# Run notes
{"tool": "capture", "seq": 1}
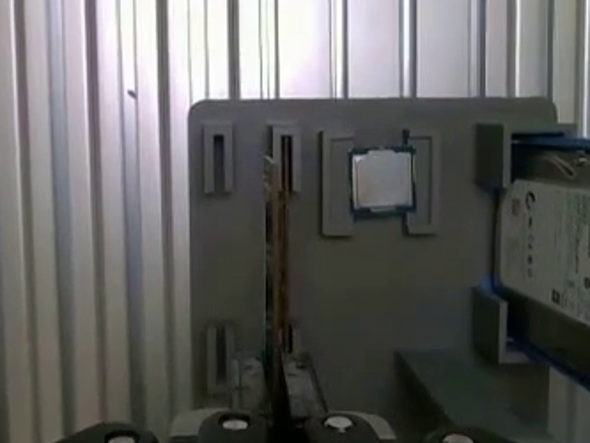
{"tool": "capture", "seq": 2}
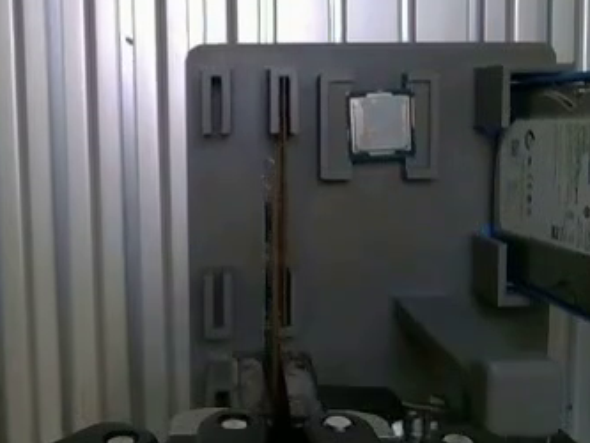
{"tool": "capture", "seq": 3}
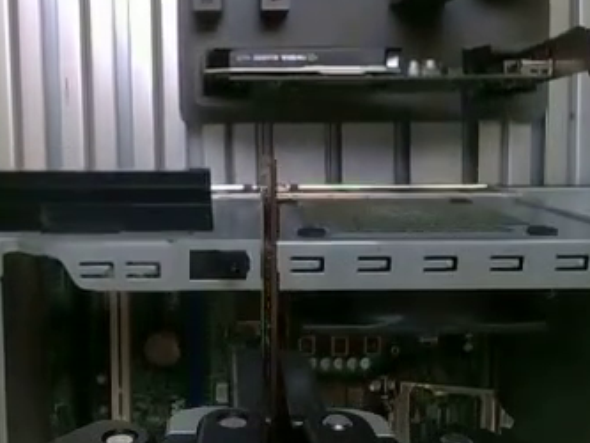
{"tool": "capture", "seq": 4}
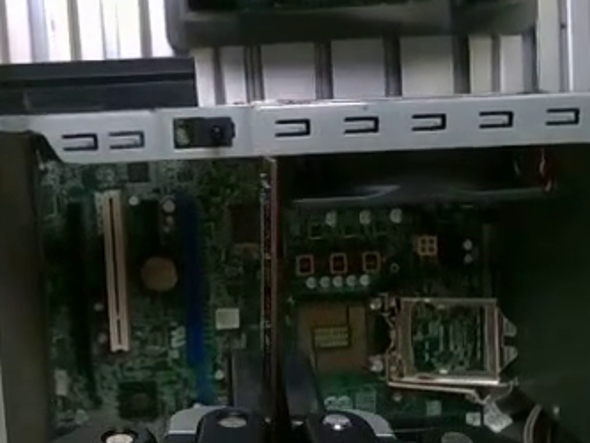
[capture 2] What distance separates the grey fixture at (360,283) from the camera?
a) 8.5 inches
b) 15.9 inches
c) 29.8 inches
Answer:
b
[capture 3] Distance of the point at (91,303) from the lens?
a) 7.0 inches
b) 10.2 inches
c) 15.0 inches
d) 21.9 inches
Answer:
c
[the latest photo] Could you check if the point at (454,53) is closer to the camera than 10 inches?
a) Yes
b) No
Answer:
b
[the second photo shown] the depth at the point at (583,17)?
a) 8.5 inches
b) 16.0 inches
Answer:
b
